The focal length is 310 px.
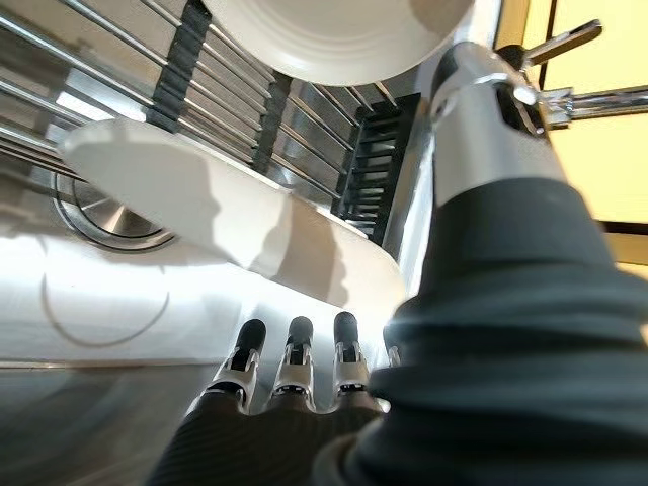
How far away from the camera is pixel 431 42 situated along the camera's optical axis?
21.5 cm

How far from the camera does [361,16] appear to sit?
22.8 centimetres

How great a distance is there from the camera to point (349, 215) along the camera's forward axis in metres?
0.36

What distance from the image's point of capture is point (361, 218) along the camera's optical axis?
0.35 meters

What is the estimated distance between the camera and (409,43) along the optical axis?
225 mm

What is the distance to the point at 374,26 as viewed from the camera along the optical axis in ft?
0.76

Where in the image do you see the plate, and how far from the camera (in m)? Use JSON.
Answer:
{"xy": [334, 30], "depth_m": 0.238}

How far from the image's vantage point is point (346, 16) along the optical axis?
0.23 metres

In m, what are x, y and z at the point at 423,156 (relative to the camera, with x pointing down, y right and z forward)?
(-0.096, 0.115, 0.333)

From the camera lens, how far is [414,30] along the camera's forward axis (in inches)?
8.65
